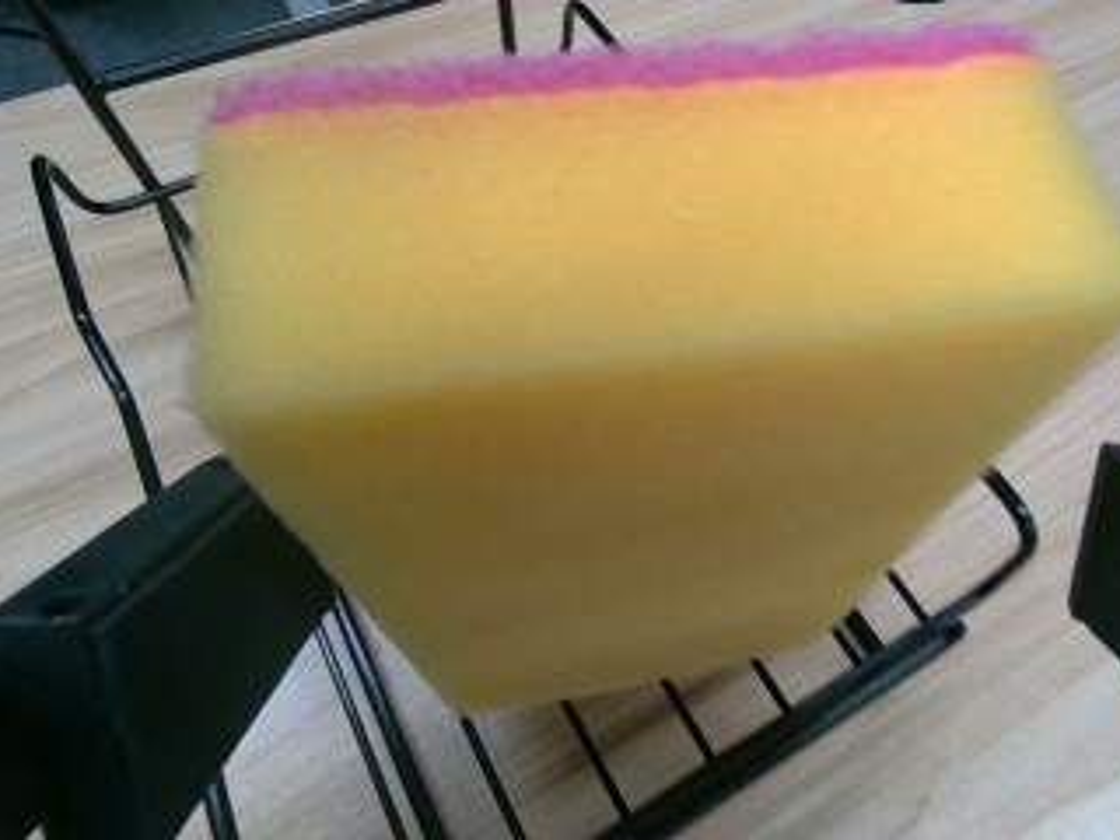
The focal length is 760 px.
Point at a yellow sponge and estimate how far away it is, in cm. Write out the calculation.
Position in the image: (635, 369)
Edges: (195, 410), (1109, 336)
Apparent size = sqrt((1109 - 195)^2 + (410 - 336)^2) = 917 px
Real size ≈ 6.7 cm
Distance from the camera = focal length * real size / apparent size = 760 * 6.7 / 917 = 5.6 cm
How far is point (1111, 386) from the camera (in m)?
0.22
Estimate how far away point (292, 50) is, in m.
0.28
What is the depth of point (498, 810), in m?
0.16
